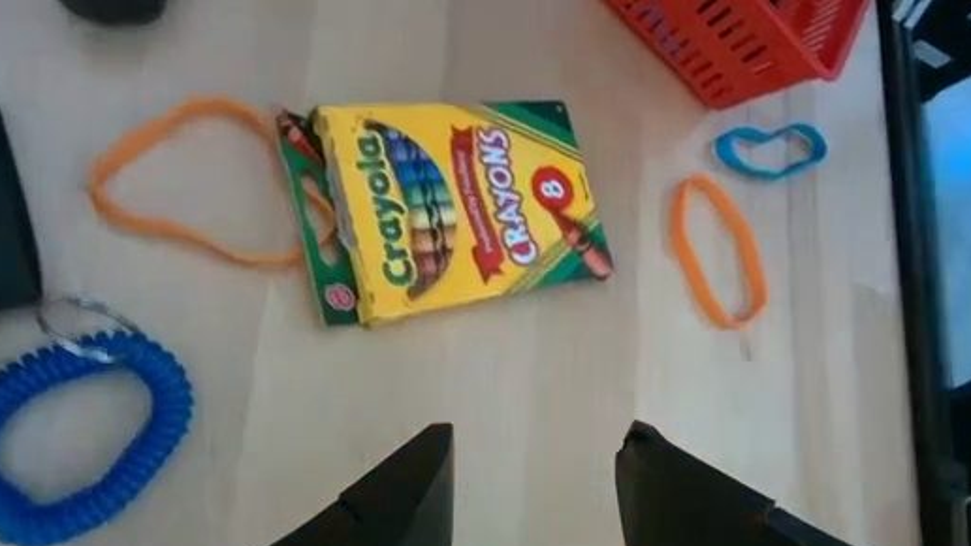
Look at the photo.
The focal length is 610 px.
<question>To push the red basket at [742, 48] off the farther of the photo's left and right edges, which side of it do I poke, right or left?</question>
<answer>Right.</answer>
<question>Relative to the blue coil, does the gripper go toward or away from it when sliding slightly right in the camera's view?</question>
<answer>Away from.</answer>
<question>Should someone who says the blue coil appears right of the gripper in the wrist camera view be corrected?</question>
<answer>Yes.</answer>
